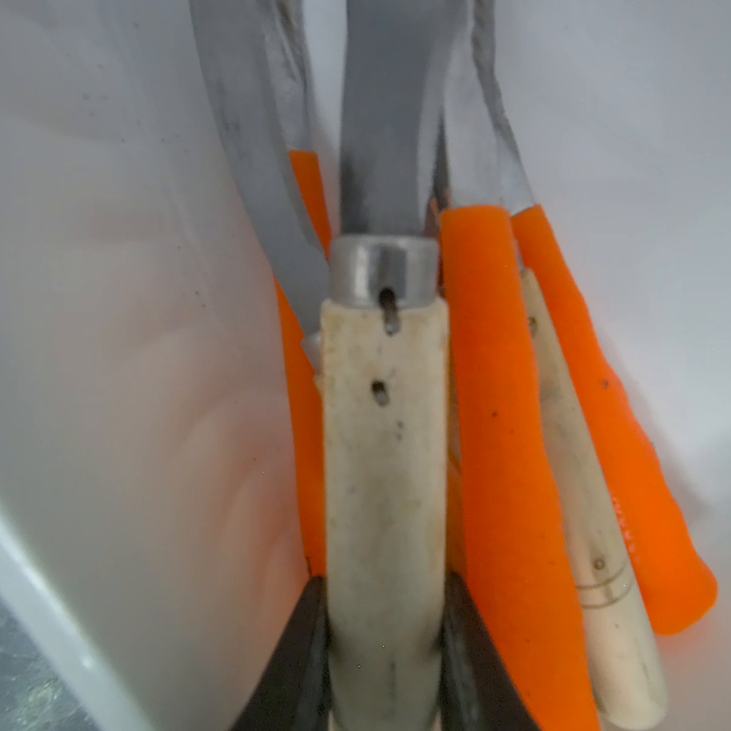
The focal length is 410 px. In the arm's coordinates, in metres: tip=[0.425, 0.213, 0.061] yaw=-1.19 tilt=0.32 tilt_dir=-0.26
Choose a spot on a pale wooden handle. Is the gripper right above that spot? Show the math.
Pale wooden handle: at (627, 676)
Where the gripper would land: (386, 598)
Gap right in the image ~ 0.069 m
Gap up in the image ~ -0.032 m
Image right, in the arm's axes = (cos(yaw), sin(yaw)) = (cos(-1.19), sin(-1.19)) = (0.372, -0.928)
Image up, in the arm's axes = (-sin(yaw), cos(yaw)) = (0.928, 0.372)
Move = gap right * image right + gap up * image up = 0.069 * (0.372, -0.928) + (-0.032) * (0.928, 0.372) = (-0.004, -0.076) m
New position = tip + move = (0.425, 0.213) + (-0.004, -0.076) = (0.421, 0.137) m
Length of the move = sqrt((-0.004)**2 + (-0.076)**2) = 0.076 m
Lined up (within 0.02 m)? 0.076 >= 0.02, so no
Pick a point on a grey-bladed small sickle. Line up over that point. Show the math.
Grey-bladed small sickle: at (225, 62)
Where the gripper would land: (386, 598)
Gap right in the image ~ -0.031 m
Gap up in the image ~ 0.109 m
Image right, in the arm's axes = (cos(yaw), sin(yaw)) = (cos(-1.19), sin(-1.19)) = (0.372, -0.928)
Image up, in the arm's axes = (-sin(yaw), cos(yaw)) = (0.928, 0.372)
Move = gap right * image right + gap up * image up = -0.031 * (0.372, -0.928) + 0.109 * (0.928, 0.372) = (0.090, 0.069) m
New position = tip + move = (0.425, 0.213) + (0.090, 0.069) = (0.515, 0.282) m
Length of the move = sqrt(0.090**2 + 0.069**2) = 0.113 m
Already lined up (within 0.02 m)? 0.113 >= 0.02, so no
